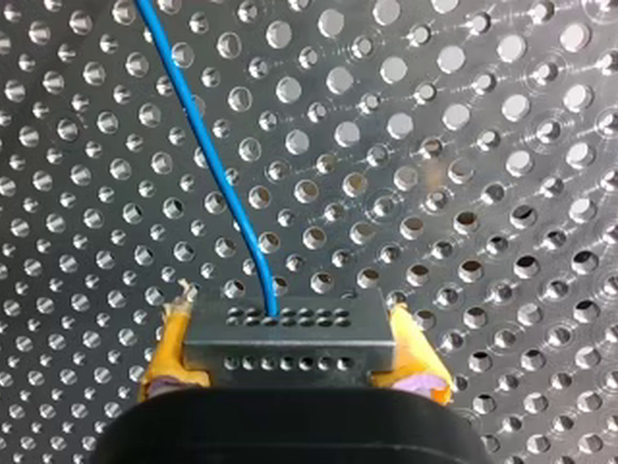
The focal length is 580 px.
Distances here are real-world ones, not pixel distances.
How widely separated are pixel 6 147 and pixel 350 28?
0.528ft

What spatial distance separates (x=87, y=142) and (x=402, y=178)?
0.14 metres

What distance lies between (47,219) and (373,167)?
152 millimetres

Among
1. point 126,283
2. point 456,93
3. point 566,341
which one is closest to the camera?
point 456,93

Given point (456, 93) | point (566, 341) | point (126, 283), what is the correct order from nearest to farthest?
1. point (456, 93)
2. point (566, 341)
3. point (126, 283)

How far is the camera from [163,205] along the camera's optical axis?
0.823 ft

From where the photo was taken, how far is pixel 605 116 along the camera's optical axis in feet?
0.68

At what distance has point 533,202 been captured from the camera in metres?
0.22

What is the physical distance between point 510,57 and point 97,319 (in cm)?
21.2

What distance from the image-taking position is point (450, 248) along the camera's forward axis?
0.763 feet

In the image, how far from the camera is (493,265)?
230mm

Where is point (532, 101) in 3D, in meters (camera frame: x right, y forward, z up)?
(0.078, 0.210, 0.046)

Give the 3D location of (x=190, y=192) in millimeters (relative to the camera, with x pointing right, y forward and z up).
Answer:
(-51, 246, 17)

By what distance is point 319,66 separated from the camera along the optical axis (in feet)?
0.72

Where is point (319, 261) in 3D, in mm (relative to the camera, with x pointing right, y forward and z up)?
(4, 244, -13)

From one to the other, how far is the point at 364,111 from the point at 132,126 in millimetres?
97

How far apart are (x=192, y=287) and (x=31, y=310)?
0.09 m

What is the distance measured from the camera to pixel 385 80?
217 millimetres

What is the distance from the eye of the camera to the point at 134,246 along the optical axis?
0.26m

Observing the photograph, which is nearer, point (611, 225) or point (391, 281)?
point (611, 225)

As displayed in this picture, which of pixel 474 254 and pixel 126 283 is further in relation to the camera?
pixel 126 283

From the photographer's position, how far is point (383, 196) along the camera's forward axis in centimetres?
23.0
